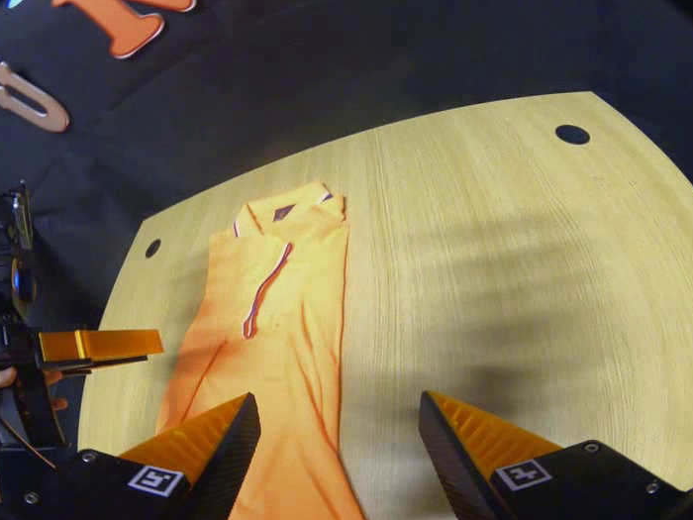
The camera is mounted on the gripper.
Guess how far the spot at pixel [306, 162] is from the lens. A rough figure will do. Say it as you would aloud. Fifty-five centimetres
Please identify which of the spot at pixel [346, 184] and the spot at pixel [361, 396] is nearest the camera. The spot at pixel [361, 396]
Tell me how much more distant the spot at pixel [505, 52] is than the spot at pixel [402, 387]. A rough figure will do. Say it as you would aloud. Nine centimetres
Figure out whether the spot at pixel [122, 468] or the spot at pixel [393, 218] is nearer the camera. The spot at pixel [122, 468]
